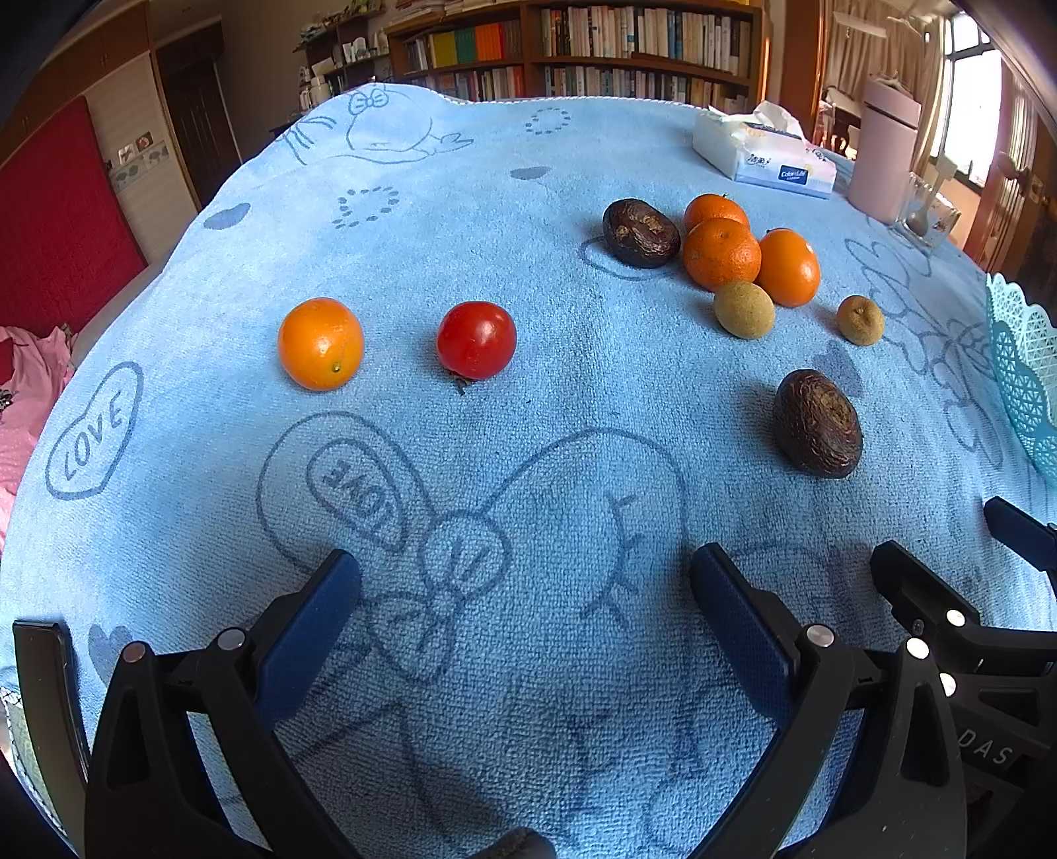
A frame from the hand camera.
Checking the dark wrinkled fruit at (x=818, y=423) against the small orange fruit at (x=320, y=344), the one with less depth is the dark wrinkled fruit.
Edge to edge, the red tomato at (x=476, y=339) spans 1.1 inches.
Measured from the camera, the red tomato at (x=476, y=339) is 5.3 inches away.
